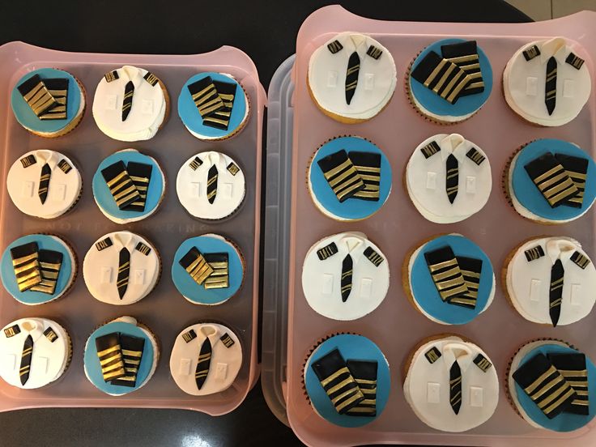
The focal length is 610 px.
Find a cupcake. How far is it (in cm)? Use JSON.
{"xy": [450, 384], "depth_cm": 42.1}
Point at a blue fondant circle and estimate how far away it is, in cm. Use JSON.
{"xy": [430, 289], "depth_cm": 42.9}
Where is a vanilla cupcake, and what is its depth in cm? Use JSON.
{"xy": [351, 77], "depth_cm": 44.9}
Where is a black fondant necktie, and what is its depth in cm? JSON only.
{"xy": [555, 291], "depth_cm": 43.3}
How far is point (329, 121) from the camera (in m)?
0.47
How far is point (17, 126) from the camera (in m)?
0.49
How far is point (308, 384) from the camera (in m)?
0.42
